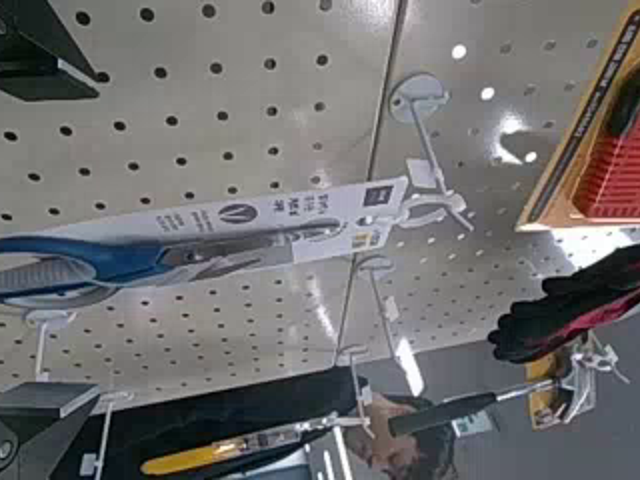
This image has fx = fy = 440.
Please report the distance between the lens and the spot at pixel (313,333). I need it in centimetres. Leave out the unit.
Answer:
47.3
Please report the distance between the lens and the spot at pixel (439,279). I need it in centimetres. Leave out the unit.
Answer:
44.5
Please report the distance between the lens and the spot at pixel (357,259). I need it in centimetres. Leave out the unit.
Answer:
38.9
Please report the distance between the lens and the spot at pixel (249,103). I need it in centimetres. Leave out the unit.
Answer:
24.8
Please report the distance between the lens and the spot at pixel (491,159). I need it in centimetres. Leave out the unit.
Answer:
32.8
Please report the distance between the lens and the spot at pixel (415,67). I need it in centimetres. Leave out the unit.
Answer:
25.5
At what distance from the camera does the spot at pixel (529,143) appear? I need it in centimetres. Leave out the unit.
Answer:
32.4
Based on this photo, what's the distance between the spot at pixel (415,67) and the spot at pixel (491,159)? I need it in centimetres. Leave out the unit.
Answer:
11.0
